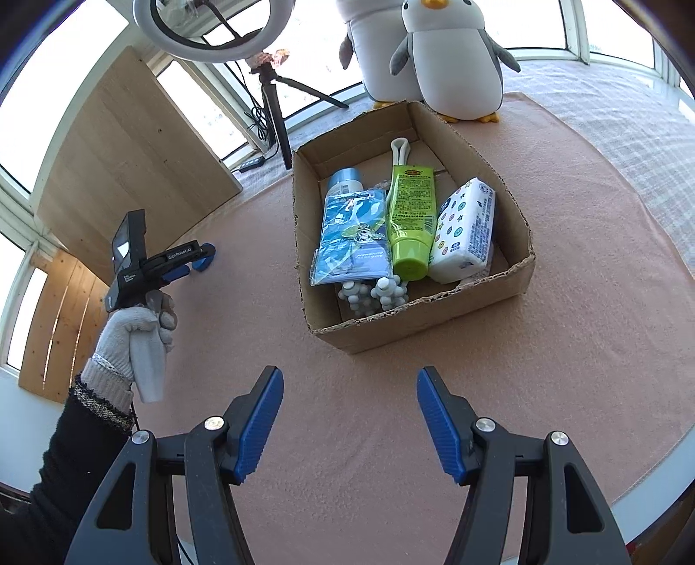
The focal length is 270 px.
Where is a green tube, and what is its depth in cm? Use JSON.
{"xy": [411, 217], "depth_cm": 21.5}
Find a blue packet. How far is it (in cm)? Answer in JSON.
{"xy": [352, 237], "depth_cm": 20.8}
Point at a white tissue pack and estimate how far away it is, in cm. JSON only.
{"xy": [465, 230], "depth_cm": 16.0}
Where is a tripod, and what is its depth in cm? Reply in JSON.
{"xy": [269, 91], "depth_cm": 32.3}
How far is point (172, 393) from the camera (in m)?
0.311
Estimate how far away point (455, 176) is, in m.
0.245
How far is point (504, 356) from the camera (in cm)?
17.5
